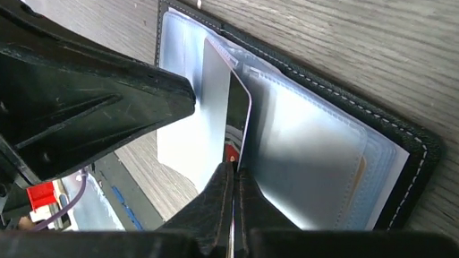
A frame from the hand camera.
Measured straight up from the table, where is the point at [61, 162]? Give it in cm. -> 7.2 cm
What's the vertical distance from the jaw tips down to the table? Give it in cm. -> 1.5 cm
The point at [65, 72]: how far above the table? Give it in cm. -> 6.3 cm
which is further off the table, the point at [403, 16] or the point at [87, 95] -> The point at [87, 95]
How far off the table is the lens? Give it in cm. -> 9.0 cm
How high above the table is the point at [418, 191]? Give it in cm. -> 0.0 cm
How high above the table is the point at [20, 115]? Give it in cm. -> 8.2 cm
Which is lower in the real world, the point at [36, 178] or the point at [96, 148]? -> The point at [96, 148]
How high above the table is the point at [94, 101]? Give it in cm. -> 5.4 cm
